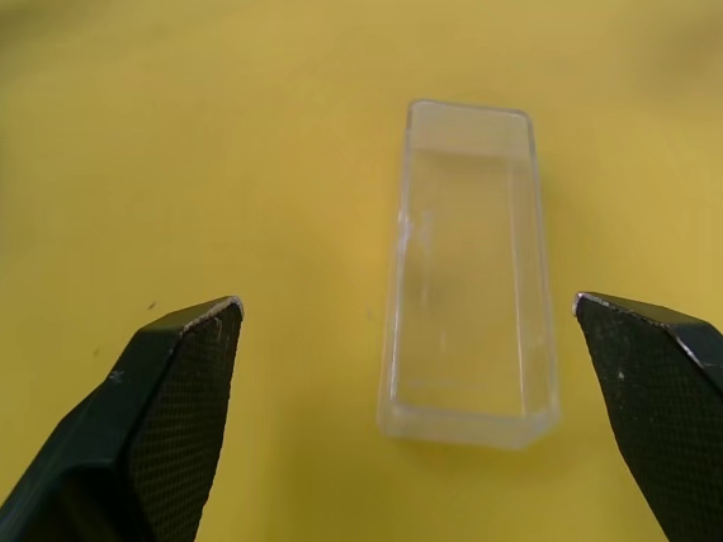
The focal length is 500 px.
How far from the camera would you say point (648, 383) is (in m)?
0.08

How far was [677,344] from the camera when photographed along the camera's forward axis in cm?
7.0

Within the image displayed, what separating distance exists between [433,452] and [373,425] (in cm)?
1.4

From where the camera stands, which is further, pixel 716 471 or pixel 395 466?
pixel 395 466

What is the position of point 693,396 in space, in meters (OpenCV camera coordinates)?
(0.045, 0.017, 0.066)

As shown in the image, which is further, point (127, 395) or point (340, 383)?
point (340, 383)

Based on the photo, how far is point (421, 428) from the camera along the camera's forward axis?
4.25 inches

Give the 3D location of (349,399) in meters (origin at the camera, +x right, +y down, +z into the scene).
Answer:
(-0.003, 0.028, 0.110)

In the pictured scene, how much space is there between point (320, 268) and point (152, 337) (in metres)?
0.06

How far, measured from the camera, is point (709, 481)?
63 millimetres

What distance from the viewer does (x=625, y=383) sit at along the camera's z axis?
3.32 inches

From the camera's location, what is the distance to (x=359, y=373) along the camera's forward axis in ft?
0.38

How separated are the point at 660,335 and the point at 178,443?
71 mm

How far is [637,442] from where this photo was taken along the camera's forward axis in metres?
0.08

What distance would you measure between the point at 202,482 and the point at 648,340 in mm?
73

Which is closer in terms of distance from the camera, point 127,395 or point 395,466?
point 127,395

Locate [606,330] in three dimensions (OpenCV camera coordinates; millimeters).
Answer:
(45, 11, 90)

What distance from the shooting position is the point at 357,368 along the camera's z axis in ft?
0.38

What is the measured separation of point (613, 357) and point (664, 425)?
1.7cm

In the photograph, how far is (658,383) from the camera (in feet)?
0.24
